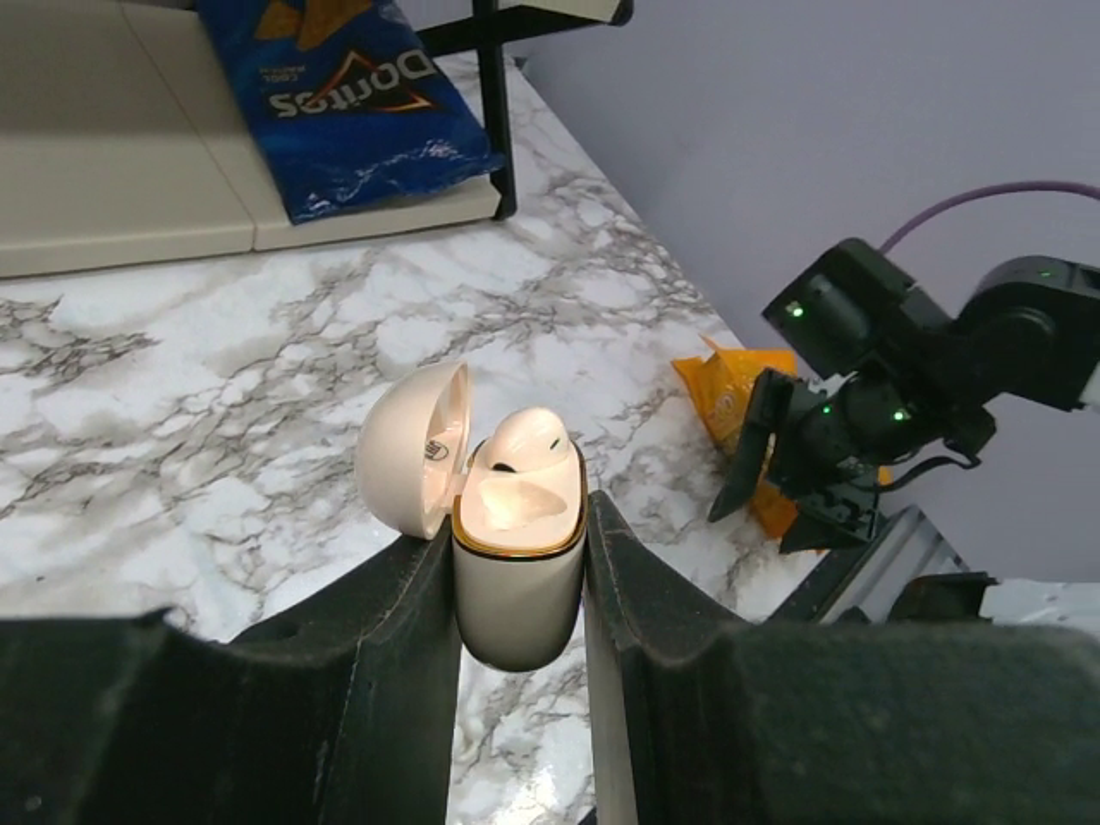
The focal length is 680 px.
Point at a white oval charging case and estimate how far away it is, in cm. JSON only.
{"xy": [518, 523], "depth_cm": 11.1}
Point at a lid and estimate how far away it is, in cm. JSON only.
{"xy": [409, 451], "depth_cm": 10.4}
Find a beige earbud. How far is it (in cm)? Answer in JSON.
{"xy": [528, 442], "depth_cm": 12.8}
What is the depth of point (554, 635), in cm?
11.4
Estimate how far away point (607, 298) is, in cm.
67.9
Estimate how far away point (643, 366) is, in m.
0.645
